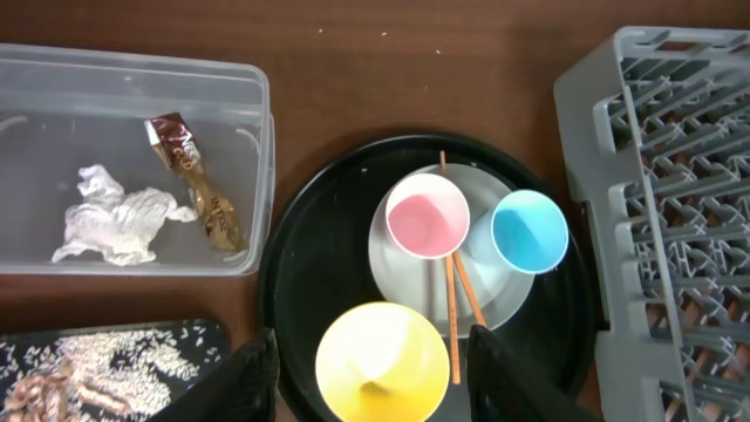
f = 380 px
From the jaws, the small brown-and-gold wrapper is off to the left as seen in the photo.
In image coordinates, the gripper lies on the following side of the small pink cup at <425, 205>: left.
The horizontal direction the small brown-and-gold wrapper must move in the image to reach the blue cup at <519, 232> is right.
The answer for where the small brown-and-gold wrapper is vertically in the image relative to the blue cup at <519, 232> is up.
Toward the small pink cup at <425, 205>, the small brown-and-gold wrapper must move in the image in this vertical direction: down.
